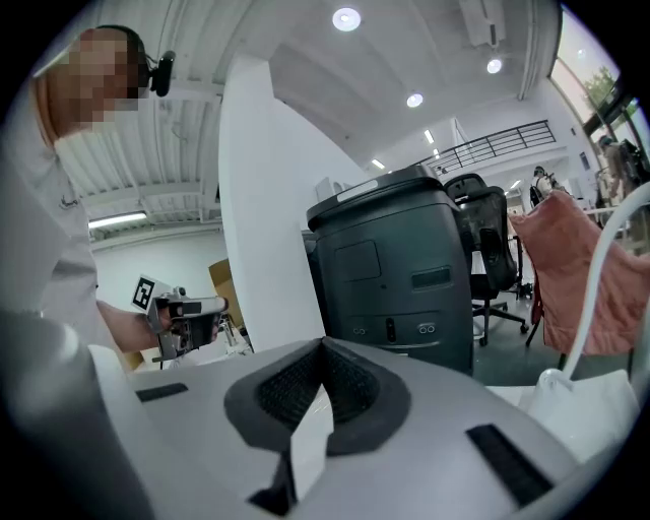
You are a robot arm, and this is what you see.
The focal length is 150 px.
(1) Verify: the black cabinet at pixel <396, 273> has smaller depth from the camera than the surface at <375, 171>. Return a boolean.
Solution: true
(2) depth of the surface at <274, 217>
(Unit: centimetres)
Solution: 51 centimetres
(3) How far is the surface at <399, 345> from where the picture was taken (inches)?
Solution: 18 inches
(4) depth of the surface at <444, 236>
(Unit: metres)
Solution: 0.37 metres
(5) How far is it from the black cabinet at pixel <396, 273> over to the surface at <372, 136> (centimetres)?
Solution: 603 centimetres
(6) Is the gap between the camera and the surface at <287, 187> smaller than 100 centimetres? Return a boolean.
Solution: true
